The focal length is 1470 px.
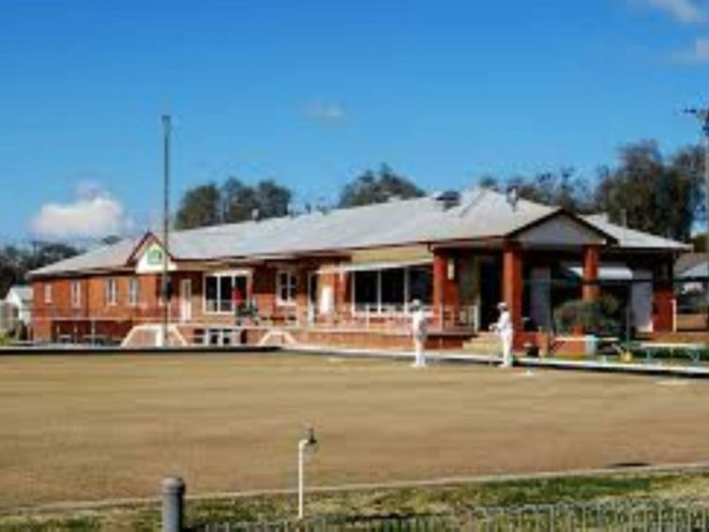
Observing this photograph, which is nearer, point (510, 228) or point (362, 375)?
point (362, 375)

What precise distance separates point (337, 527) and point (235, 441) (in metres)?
7.48

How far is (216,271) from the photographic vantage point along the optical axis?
213ft

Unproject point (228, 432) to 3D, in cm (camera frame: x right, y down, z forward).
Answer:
(-147, 194, 1717)

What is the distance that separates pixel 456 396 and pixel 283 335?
30.4 metres

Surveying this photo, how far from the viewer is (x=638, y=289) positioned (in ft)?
181

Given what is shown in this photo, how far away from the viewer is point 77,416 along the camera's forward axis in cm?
1916

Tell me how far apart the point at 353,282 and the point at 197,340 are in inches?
380

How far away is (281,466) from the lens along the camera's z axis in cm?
1382

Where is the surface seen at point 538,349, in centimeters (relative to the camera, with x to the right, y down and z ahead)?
(492, 223, 3931)

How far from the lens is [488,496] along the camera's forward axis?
1159cm

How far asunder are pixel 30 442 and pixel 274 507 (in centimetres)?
550

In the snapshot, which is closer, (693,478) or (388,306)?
(693,478)

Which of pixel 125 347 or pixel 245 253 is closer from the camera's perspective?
pixel 125 347

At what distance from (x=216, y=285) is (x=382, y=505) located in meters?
55.4

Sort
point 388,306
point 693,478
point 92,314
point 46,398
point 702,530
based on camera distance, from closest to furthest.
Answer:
point 702,530
point 693,478
point 46,398
point 388,306
point 92,314

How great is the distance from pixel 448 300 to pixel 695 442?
31893mm

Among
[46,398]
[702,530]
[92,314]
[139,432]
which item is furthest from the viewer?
[92,314]

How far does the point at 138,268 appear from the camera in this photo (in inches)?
2731

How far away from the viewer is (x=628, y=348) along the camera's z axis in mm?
35562

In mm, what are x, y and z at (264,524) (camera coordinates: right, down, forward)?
(-482, 1389, 7930)

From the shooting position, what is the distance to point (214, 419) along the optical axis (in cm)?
1883

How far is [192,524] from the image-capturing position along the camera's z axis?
9617 millimetres
